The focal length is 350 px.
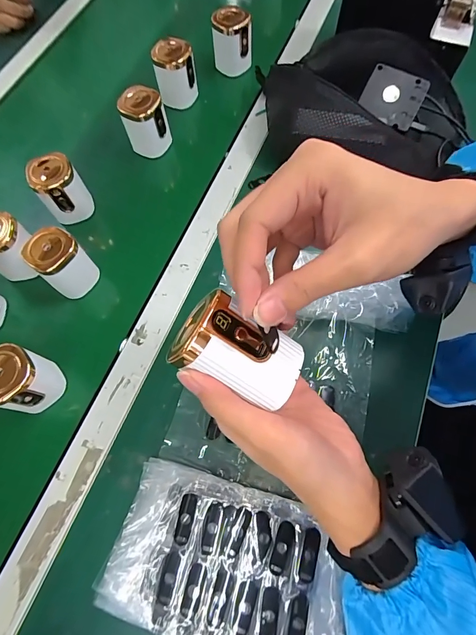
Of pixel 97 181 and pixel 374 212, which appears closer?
pixel 374 212

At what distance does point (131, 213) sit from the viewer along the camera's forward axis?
2.082ft

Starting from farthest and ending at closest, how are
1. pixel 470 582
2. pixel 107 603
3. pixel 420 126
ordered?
pixel 420 126 > pixel 107 603 > pixel 470 582

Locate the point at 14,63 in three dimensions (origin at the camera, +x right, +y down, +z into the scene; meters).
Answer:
(-0.361, -0.410, 0.563)

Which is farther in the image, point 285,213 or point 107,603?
point 107,603

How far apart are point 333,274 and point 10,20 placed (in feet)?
2.784

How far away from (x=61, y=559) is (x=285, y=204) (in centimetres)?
38.1

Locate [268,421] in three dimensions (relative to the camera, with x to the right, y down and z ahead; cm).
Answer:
(1.8, 6.3, 21.0)

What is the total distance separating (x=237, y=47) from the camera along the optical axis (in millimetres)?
555

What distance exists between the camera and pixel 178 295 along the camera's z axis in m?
0.438

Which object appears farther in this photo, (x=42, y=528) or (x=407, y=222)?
(x=42, y=528)

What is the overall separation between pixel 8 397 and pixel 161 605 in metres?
0.230

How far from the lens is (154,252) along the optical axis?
0.682 m

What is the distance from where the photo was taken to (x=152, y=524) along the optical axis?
0.318 meters

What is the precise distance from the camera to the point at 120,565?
30.8 centimetres

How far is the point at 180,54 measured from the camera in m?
0.510

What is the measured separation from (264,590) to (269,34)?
1028mm

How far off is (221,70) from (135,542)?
687 millimetres

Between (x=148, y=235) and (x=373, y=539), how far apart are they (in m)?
0.592

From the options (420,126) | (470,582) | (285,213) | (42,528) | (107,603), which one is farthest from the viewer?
(420,126)

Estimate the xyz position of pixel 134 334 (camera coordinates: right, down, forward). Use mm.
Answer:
(-125, 20, 421)

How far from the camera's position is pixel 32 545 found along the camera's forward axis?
1.122 feet

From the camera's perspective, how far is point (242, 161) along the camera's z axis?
51.8cm
